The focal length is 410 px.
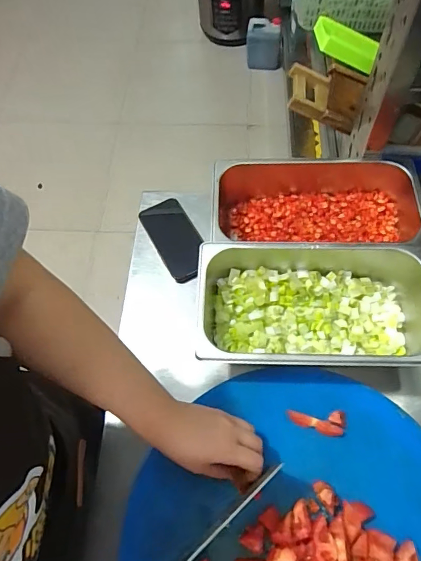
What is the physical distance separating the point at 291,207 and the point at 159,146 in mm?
1610

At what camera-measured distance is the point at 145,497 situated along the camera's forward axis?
0.529m

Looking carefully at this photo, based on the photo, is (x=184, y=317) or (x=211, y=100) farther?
(x=211, y=100)

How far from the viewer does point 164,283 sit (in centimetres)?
68.8

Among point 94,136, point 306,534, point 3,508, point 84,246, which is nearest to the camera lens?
point 3,508

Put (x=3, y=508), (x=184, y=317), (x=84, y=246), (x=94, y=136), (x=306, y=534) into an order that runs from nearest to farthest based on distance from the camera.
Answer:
(x=3, y=508), (x=306, y=534), (x=184, y=317), (x=84, y=246), (x=94, y=136)

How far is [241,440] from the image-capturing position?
1.529ft

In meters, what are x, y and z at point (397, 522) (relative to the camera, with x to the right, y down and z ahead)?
(0.227, 0.293, 0.490)

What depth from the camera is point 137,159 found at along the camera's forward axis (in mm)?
2274

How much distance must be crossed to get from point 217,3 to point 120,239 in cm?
126.8

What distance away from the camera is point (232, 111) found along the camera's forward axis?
6.422 ft

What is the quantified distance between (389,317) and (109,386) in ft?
1.384

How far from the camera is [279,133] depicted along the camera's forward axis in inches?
74.99

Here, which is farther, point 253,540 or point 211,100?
point 211,100

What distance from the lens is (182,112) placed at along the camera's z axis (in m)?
2.058

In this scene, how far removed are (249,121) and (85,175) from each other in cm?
103.3

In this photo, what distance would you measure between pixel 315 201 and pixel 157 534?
545 millimetres

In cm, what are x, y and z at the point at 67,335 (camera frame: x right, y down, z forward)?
(-13.3, 5.1, 39.4)

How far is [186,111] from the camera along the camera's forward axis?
2.070 meters

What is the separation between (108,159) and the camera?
7.765 ft

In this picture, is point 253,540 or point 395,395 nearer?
point 253,540

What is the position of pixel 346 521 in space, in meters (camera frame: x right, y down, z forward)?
(0.159, 0.280, 0.472)

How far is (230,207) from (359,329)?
302mm
